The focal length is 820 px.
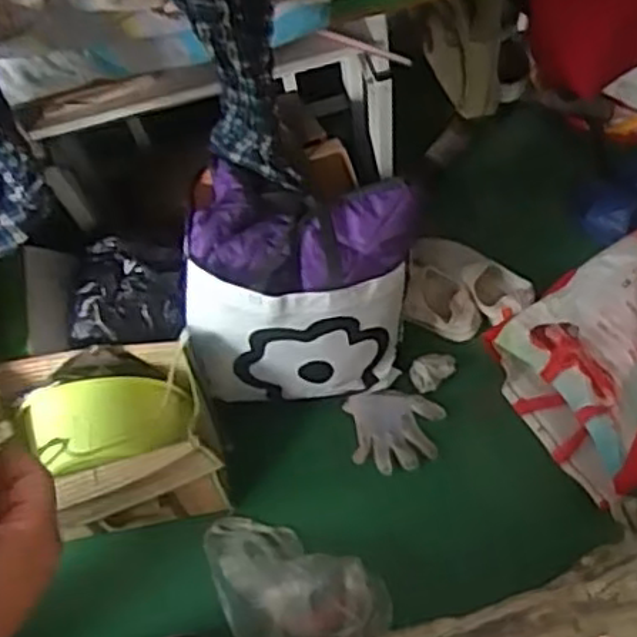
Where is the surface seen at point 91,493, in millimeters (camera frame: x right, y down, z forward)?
(-326, 263, 1275)

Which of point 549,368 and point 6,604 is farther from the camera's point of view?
point 549,368

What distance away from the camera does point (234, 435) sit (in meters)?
1.49

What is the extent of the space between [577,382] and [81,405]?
2.591ft

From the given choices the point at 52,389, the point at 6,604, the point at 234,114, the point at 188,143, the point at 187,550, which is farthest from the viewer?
the point at 188,143

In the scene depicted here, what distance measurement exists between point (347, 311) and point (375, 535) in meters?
0.41

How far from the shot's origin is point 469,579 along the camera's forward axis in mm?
1351

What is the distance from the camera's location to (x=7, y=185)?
87.6 cm

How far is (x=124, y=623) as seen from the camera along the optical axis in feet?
4.50

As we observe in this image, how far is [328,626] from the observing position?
130.7 cm

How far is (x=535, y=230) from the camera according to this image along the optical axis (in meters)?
1.95

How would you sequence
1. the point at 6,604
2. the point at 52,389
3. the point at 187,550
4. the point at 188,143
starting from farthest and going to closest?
the point at 188,143 → the point at 187,550 → the point at 52,389 → the point at 6,604

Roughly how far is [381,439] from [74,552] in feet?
1.79

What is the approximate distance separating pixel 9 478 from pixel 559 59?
3.173ft

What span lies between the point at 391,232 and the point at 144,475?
1.714 feet

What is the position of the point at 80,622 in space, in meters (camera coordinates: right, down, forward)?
(-0.371, 0.491, 1.379)

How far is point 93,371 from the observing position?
1.30 metres

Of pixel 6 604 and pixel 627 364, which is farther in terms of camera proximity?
pixel 627 364

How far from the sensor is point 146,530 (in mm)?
1459

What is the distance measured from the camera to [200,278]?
127.4 centimetres

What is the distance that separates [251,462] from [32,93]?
2.492 feet

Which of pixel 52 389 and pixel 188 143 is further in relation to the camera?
pixel 188 143

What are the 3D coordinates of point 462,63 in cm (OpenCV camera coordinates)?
(21.4, -36.9, 117.5)
